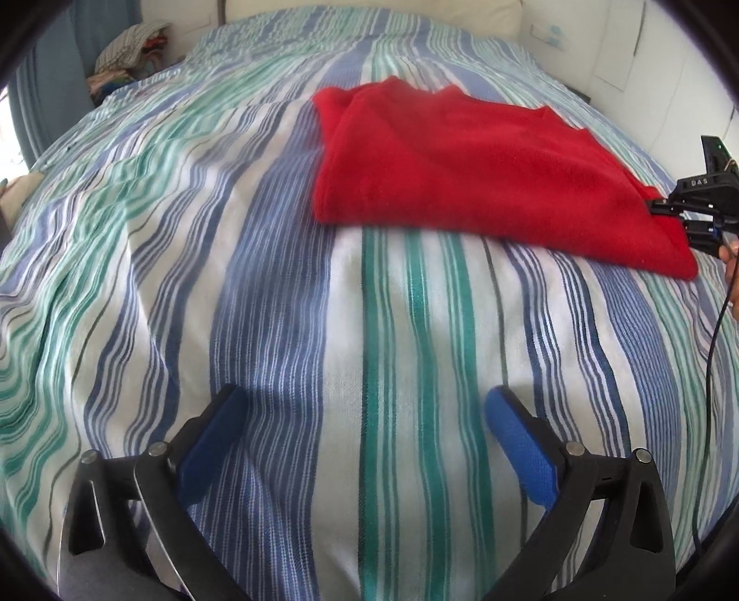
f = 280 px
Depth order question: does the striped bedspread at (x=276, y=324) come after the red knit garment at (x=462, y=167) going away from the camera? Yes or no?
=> No.
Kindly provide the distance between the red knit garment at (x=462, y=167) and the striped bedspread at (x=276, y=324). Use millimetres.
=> 130 millimetres.
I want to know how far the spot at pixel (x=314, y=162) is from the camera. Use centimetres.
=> 17.4 centimetres.
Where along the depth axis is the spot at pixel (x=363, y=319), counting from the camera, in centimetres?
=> 11.3 centimetres.
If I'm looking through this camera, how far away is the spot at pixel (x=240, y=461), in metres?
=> 0.081 metres.
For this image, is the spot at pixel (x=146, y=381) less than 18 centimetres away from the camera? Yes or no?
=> Yes.
